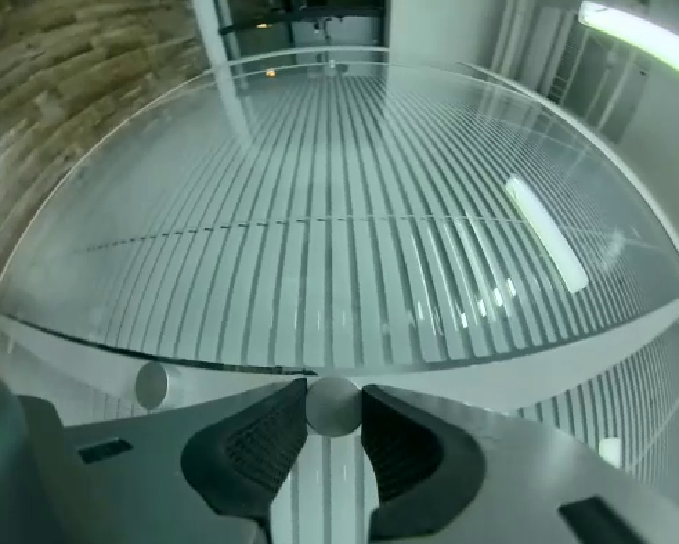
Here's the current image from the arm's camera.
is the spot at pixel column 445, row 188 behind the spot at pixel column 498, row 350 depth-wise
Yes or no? yes
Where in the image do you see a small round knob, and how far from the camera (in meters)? column 332, row 409, 0.10 m
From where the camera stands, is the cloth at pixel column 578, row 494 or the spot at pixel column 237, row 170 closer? The camera can't see the cloth from here.
